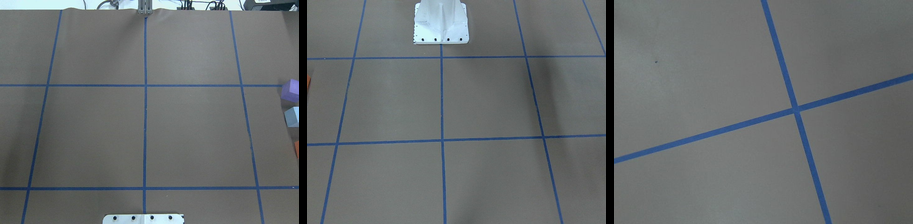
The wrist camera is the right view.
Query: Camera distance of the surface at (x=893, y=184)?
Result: 344 mm
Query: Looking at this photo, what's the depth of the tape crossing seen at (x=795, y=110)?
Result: 361 mm
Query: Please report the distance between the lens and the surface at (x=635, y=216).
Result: 395 mm
